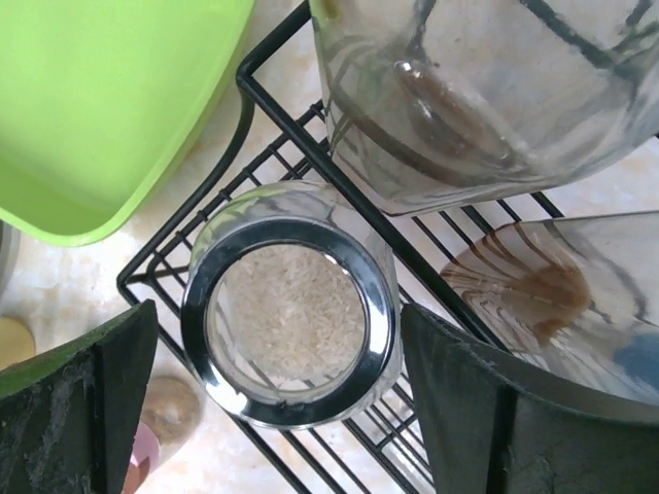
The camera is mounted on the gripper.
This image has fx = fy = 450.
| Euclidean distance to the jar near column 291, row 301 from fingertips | 0.7 centimetres |
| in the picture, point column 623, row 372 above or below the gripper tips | below |
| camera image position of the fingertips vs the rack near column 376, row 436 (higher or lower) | higher |
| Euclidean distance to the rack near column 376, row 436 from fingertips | 28.6 centimetres |
